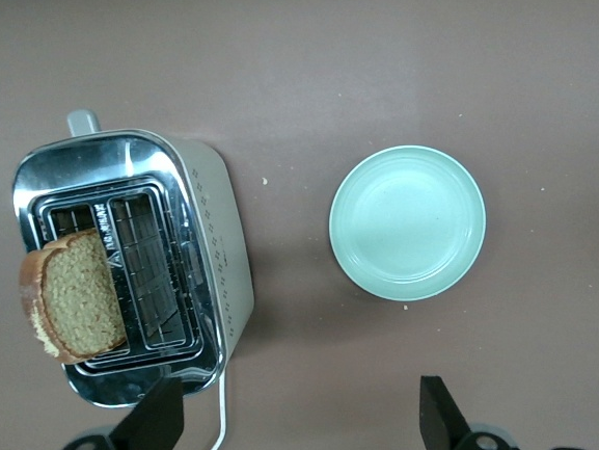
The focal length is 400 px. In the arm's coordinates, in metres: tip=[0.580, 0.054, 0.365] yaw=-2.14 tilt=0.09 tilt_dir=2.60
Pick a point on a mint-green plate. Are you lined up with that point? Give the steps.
Mint-green plate: at (406, 216)
Spot straight below the gripper: (319, 227)
Offset right in the image ≈ 0.114 m
Offset up in the image ≈ 0.013 m
Image right, in the arm's axes = (cos(yaw), sin(yaw)) = (cos(-2.14), sin(-2.14)) = (-0.539, -0.842)
Image up, in the arm's axes = (-sin(yaw), cos(yaw)) = (0.842, -0.539)
Move = offset right × image right + offset up × image up = 0.114 × (-0.539, -0.842) + 0.013 × (0.842, -0.539) = (-0.051, -0.103) m
Target = tip + move = (0.580, 0.054) + (-0.051, -0.103) = (0.529, -0.049) m
Length of the move = √((-0.051)² + (-0.103)²) = 0.115 m
Lined up (within 0.02 m)? 0.115 ≥ 0.02, so no
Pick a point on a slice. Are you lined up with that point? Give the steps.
Slice: at (67, 289)
Spot straight below the gripper: (319, 227)
Offset right in the image ≈ -0.203 m
Offset up in the image ≈ -0.009 m
Image right, in the arm's axes = (cos(yaw), sin(yaw)) = (cos(-2.14), sin(-2.14)) = (-0.539, -0.842)
Image up, in the arm's axes = (-sin(yaw), cos(yaw)) = (0.842, -0.539)
Move = offset right × image right + offset up × image up = -0.203 × (-0.539, -0.842) + (-0.009) × (0.842, -0.539) = (0.102, 0.176) m
Target = tip + move = (0.580, 0.054) + (0.102, 0.176) = (0.682, 0.230) m
Length of the move = √(0.102² + 0.176²) = 0.203 m
Lined up (within 0.02 m)? 0.203 ≥ 0.02, so no
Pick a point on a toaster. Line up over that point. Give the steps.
Toaster: at (155, 195)
Spot straight below the gripper: (319, 227)
Offset right in the image ≈ -0.135 m
Offset up in the image ≈ 0.063 m
Image right, in the arm's axes = (cos(yaw), sin(yaw)) = (cos(-2.14), sin(-2.14)) = (-0.539, -0.842)
Image up, in the arm's axes = (-sin(yaw), cos(yaw)) = (0.842, -0.539)
Move = offset right × image right + offset up × image up = -0.135 × (-0.539, -0.842) + 0.063 × (0.842, -0.539) = (0.126, 0.080) m
Target = tip + move = (0.580, 0.054) + (0.126, 0.080) = (0.706, 0.134) m
Length of the move = √(0.126² + 0.080²) = 0.149 m
Already lined up (within 0.02 m)? 0.149 ≥ 0.02, so no
